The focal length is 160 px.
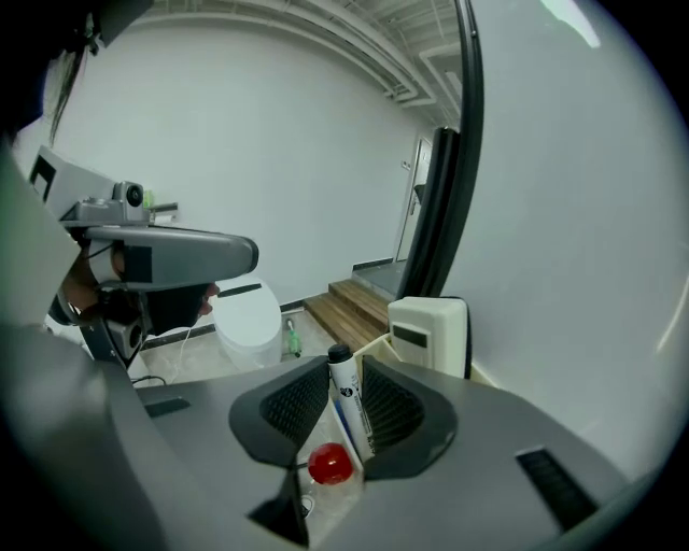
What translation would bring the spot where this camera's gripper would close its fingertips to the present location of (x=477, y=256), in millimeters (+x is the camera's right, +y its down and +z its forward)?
(96, -65, -14)

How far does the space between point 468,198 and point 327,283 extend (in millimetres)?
1806

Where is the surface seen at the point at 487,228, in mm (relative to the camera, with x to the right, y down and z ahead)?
(92, -30, 84)

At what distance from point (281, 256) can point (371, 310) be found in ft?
3.200

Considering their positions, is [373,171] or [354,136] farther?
[373,171]

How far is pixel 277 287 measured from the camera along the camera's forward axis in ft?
4.840

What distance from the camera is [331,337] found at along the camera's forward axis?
1.433 m

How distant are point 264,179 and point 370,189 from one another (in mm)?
1161

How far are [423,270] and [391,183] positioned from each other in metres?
2.182

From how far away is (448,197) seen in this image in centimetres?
10.2

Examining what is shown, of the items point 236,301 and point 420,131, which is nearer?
point 236,301

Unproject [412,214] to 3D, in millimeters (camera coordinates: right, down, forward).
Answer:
(1097, -987, 2462)

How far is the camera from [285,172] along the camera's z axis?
1131 mm

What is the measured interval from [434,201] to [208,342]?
1709 millimetres

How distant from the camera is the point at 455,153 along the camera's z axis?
0.296ft

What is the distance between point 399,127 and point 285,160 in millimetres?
1618

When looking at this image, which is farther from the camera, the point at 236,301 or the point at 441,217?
the point at 236,301

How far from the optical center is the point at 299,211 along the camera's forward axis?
1.341m

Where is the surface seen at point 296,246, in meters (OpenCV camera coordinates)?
(-0.451, -0.259, 1.454)

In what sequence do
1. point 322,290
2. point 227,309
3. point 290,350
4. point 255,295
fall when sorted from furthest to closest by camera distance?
point 322,290, point 290,350, point 255,295, point 227,309

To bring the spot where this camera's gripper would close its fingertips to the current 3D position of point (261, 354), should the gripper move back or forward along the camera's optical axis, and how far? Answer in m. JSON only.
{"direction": "forward", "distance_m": 0.659}

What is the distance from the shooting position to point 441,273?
0.381 feet

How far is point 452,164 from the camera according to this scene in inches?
3.70

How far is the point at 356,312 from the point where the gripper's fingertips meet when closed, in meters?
1.536

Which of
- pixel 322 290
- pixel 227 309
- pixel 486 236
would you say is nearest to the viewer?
pixel 486 236

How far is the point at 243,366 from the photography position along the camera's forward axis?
836 millimetres

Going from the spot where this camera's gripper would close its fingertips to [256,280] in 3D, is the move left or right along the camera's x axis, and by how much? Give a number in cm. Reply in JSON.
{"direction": "left", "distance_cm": 66.8}
